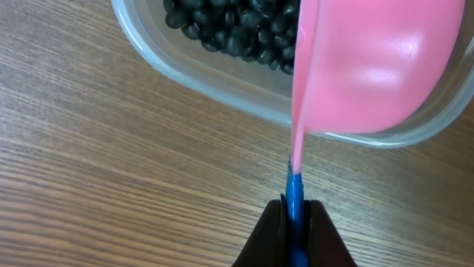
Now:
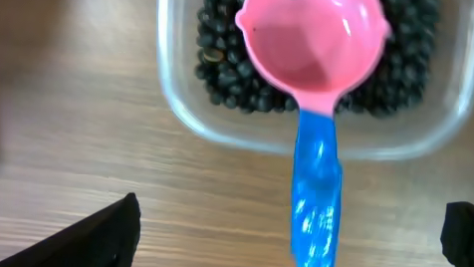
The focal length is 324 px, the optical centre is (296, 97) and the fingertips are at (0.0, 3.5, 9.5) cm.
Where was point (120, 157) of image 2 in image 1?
[14, 60]
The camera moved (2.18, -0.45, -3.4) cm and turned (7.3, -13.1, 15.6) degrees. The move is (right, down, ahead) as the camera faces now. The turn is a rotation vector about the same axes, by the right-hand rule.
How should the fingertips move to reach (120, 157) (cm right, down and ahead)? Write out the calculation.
Same point in image 1: (14, 60)
Lens distortion: small
With the camera's turn undone = (14, 60) rotated by (-7.3, 13.1, -15.6) degrees = (128, 161)
Shift in x = 128 - 120 = 8 px, too small to triangulate
Depth ~ 25.2 cm
Right of the camera = (x - centre x) * depth / focal length = (120 - 296) * 25.2 / 324 = -13.7 cm
Down from the camera = (y - centre y) * depth / focal length = (157 - 97) * 25.2 / 324 = 4.7 cm
Offset = (right, down, depth) - fingertips = (-13.7, 4.7, 25.2) - (0.0, 3.5, 9.5) = (-13.7, 1.2, 15.7) cm
Is that point where the fingertips would close? no
